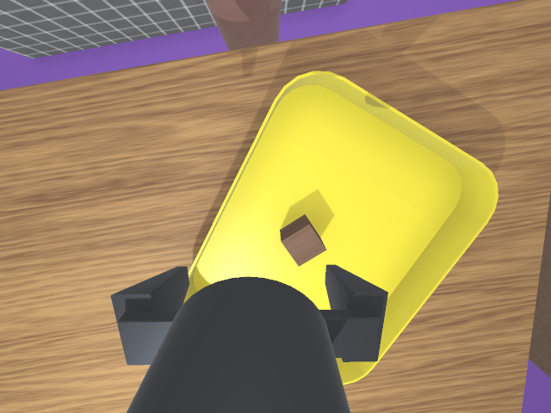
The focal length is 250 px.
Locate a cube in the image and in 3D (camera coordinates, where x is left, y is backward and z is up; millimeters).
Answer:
(301, 240), at (-27, -261, -35)

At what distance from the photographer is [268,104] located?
0.261 metres

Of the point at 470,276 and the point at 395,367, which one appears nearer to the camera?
the point at 470,276

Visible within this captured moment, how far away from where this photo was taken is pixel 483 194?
25.6 centimetres

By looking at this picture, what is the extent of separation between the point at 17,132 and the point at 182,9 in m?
0.673

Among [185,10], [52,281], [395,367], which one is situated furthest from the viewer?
[185,10]

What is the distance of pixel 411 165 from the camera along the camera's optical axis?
0.908 feet

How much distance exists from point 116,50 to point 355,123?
0.985 metres

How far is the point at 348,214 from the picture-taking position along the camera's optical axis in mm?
290

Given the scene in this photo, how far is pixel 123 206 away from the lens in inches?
11.27

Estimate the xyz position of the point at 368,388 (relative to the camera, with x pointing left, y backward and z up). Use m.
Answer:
(-0.134, -0.363, -0.261)

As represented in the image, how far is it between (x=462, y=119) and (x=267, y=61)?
0.213m

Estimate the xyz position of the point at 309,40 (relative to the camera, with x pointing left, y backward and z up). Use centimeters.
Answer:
(-3.3, -24.6, 16.1)

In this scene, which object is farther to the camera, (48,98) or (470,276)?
(470,276)

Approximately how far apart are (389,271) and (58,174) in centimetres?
39.4

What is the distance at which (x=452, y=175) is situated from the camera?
0.280 metres

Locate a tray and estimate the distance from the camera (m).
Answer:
(355, 200), 0.286 m

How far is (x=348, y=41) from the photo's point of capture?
0.247 m

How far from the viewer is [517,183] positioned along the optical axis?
288 mm
